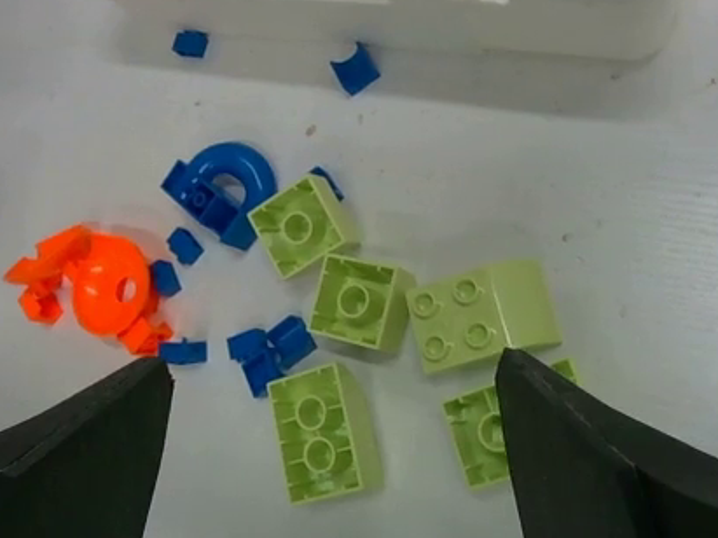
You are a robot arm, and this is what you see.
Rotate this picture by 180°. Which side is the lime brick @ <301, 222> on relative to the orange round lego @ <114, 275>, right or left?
left

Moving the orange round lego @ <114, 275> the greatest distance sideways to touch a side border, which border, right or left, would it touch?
right

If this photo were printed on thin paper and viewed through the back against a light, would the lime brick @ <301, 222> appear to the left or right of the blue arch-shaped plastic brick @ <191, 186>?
left

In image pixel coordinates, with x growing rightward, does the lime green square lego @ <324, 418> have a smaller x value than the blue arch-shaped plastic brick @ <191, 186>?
no

